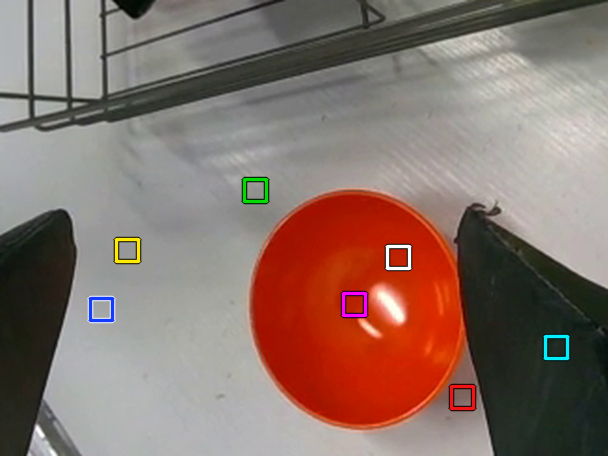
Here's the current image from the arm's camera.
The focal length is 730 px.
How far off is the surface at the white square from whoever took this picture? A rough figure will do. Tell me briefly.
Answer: Depth: 379 mm.
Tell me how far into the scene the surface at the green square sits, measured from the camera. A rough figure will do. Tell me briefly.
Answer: 450 mm, roughly.
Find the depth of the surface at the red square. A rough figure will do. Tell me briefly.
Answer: About 386 mm from the camera.
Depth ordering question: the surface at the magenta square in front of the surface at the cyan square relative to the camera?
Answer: No
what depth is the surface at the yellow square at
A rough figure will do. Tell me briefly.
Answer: About 495 mm.
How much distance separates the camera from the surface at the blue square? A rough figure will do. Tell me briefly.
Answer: Roughly 502 mm.
